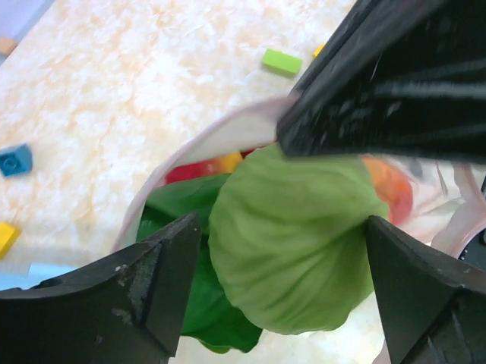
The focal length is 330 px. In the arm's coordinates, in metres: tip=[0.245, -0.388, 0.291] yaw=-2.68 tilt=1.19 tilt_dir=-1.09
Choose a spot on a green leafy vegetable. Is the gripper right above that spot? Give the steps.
Green leafy vegetable: pixel (294, 208)
Spot straight below the gripper: (280, 224)
Error right in the picture: about 0.006 m
Error up in the picture: about 0.004 m
Picture right, in the arm's axes = (cos(yaw), sin(yaw)) = (cos(-2.68), sin(-2.68)) = (-0.895, -0.445)
Picture up, in the arm's axes = (-sin(yaw), cos(yaw)) = (0.445, -0.895)
Move = error right * picture right + error up * picture up = 0.006 * (-0.895, -0.445) + 0.004 * (0.445, -0.895) = (-0.004, -0.006) m
Goal = tip + move = (0.245, -0.388) + (-0.004, -0.006) = (0.241, -0.394) m
Length of the move = sqrt((-0.004)^2 + (-0.006)^2) = 0.007 m
Lined up (within 0.02 m)? 0.007 < 0.02, so yes
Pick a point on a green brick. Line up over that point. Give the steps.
Green brick: pixel (282, 64)
Spot straight below the gripper: (280, 224)
Error right in the picture: about -0.007 m
Error up in the picture: about 0.279 m
Picture right, in the arm's axes = (cos(yaw), sin(yaw)) = (cos(-2.68), sin(-2.68)) = (-0.895, -0.445)
Picture up, in the arm's axes = (-sin(yaw), cos(yaw)) = (0.445, -0.895)
Move = error right * picture right + error up * picture up = -0.007 * (-0.895, -0.445) + 0.279 * (0.445, -0.895) = (0.130, -0.247) m
Goal = tip + move = (0.245, -0.388) + (0.130, -0.247) = (0.375, -0.635) m
Length of the move = sqrt(0.130^2 + (-0.247)^2) = 0.279 m
Lined up already (within 0.02 m)? 0.279 >= 0.02, so no
